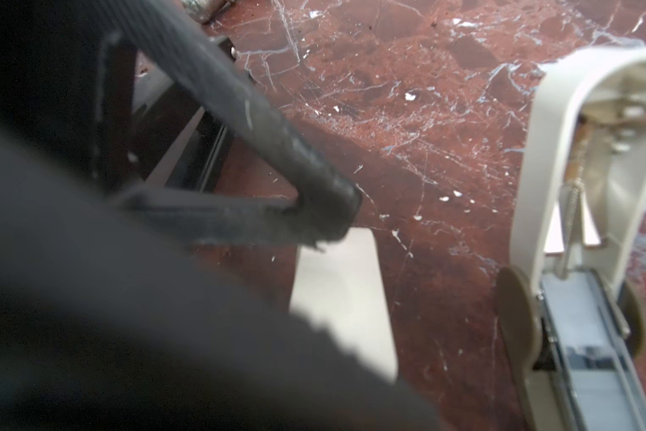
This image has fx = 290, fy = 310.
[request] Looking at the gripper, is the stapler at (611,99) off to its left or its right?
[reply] Right
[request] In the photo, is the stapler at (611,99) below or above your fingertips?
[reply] Above
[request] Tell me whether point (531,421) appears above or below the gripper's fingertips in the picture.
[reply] Below
